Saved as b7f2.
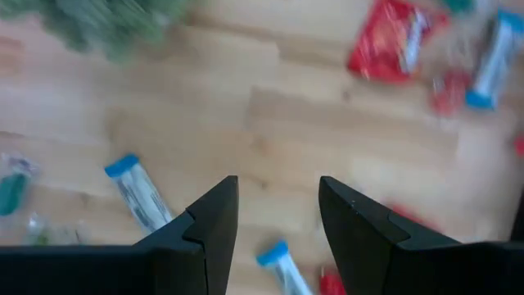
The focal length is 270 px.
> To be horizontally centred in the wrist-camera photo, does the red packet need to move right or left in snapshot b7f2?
left
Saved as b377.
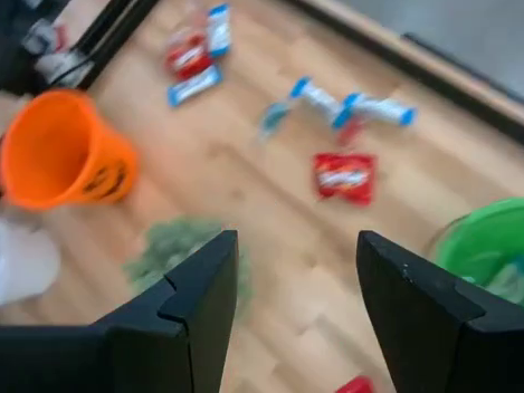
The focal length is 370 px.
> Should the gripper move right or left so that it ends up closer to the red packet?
right
